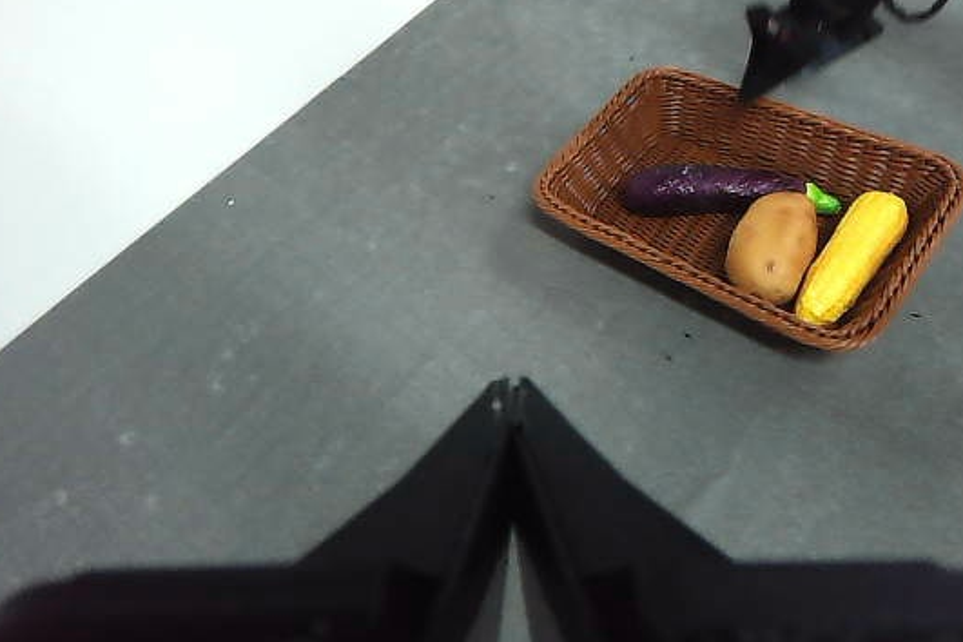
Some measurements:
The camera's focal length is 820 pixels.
**Question:** What's the end-to-end length of the basket? Reply in plain English.
**Answer:** At full length, the basket measures close to 0.287 meters.

**Question:** From where this photo was taken, how far away is the purple eggplant? Reply in plain English.
**Answer:** Judging by eye, the purple eggplant is 0.661 meters from the camera.

**Question:** Need depth of the grey table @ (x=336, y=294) from the camera. Reply in plain English.
**Answer:** Relative to the camera, the grey table sits at a depth of 0.742 meters.

**Question:** Which is nearer to the camera, would you say: the tan potato or the basket? Reply in plain English.
**Answer:** Looking at the tan potato and the basket, what sits nearer the lens is the tan potato.

